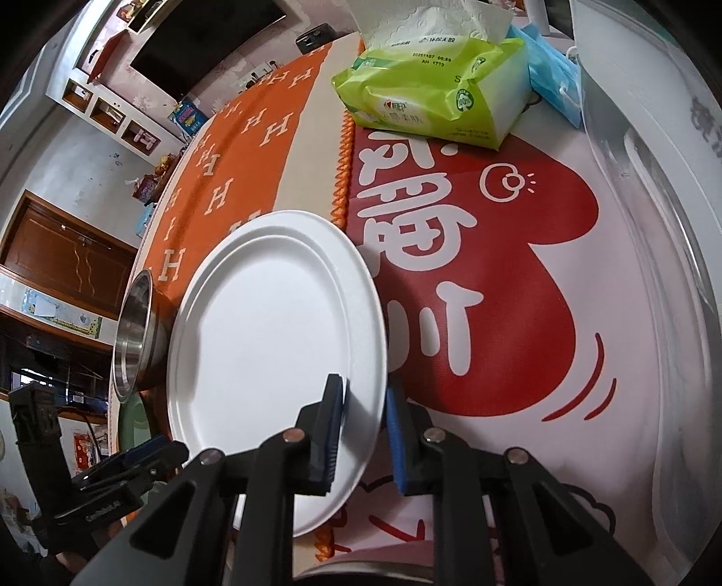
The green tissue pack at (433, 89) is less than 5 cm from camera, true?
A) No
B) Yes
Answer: A
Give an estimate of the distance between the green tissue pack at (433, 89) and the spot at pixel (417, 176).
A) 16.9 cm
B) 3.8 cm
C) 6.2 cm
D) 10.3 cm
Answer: C
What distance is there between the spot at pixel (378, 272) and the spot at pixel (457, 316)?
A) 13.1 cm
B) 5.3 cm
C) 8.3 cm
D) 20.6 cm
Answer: B
